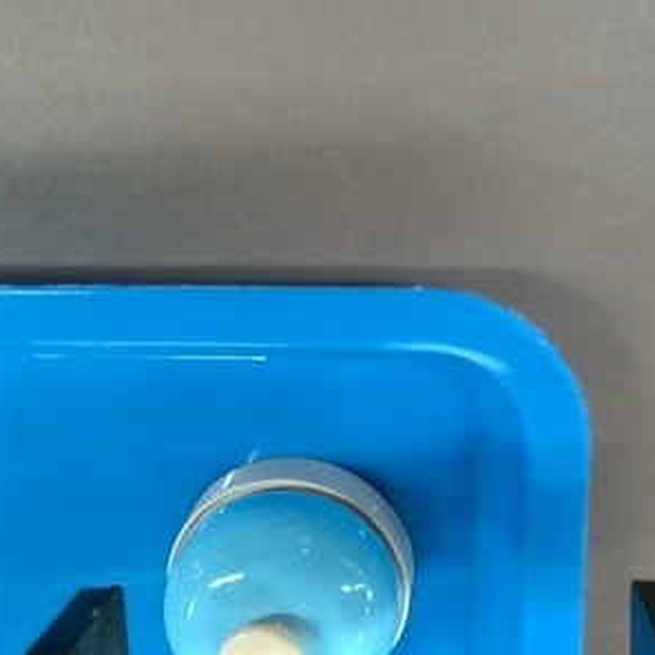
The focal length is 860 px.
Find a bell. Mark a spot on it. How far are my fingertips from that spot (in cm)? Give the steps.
Where the fingertips would meet: at (378, 598), depth ≈ 16.4 cm
Bell: at (290, 589), depth ≈ 19.8 cm
Forward = object depth - fingertip depth = 19.8 - 16.4 = 3.4 cm
Right of the fingertips ≈ -2.2 cm
Down from the fingertips ≈ 1.1 cm
Straight-line distance = √(forward² + right² + down²) = √(3.4² + (-2.2)² + 1.1²) = 4.2 cm
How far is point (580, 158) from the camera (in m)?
0.210
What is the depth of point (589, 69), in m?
0.206
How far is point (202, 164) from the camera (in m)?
0.214
